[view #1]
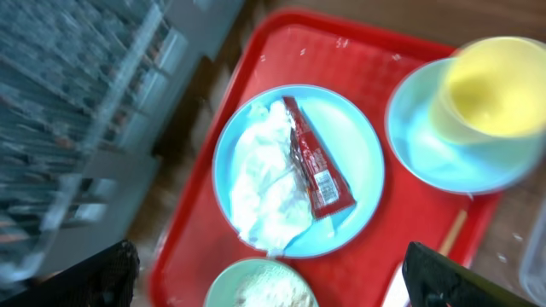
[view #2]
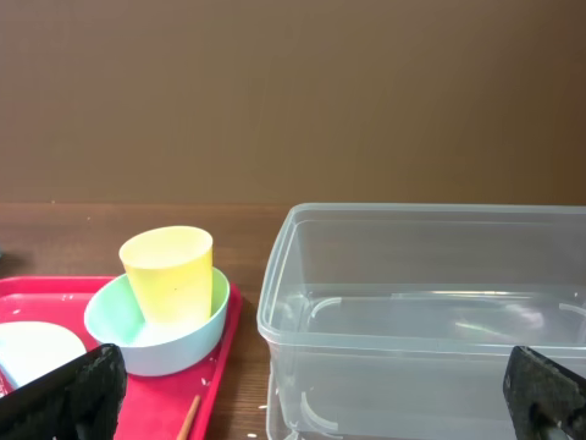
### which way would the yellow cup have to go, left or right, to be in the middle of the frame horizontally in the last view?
right

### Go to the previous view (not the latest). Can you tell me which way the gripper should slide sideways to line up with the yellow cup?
right

